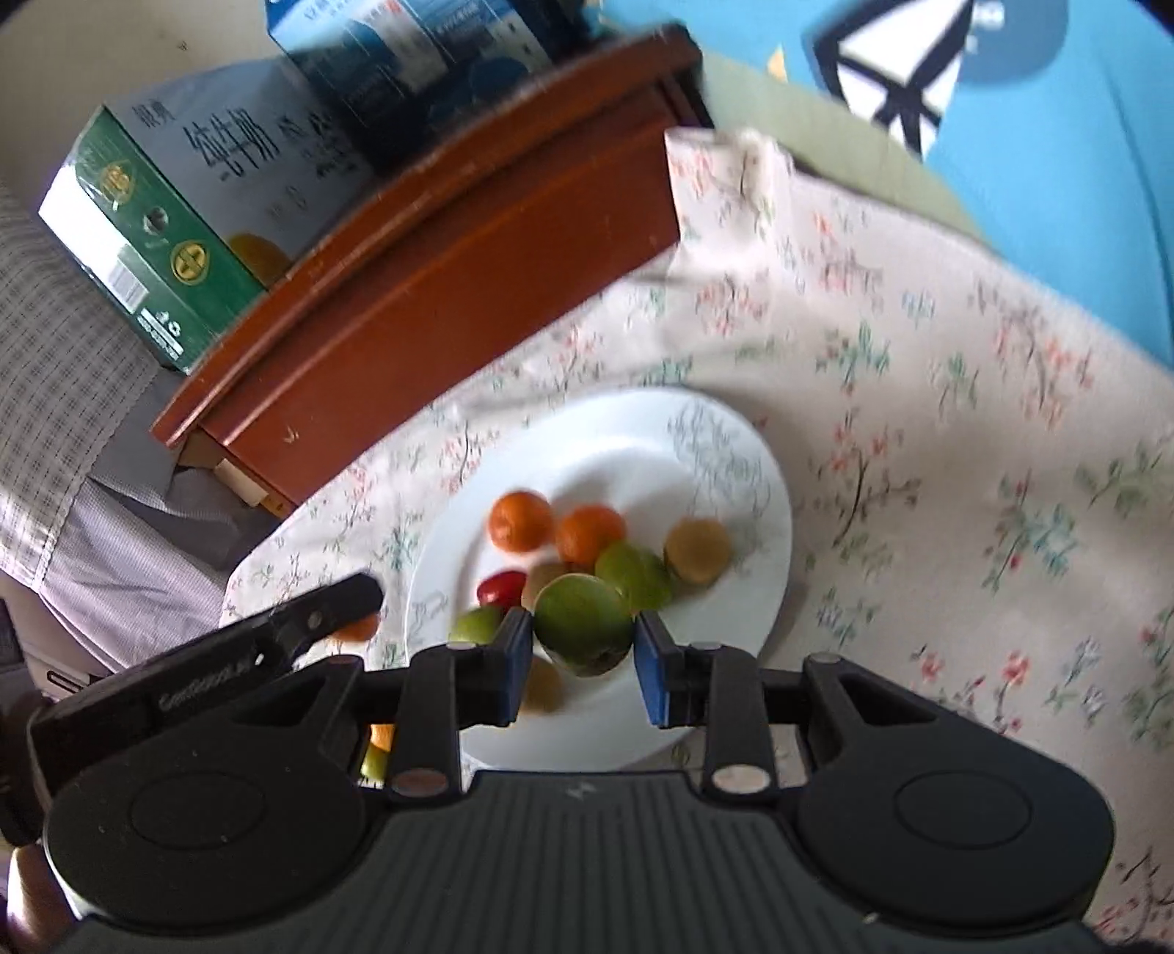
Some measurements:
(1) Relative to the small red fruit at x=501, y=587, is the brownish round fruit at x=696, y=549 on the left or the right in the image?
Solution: right
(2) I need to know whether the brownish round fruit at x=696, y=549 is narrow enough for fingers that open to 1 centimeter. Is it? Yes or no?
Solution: no
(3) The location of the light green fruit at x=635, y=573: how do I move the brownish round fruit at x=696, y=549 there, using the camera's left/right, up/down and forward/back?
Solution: 2.3 centimeters left, 1.0 centimeters down, 0.7 centimeters forward
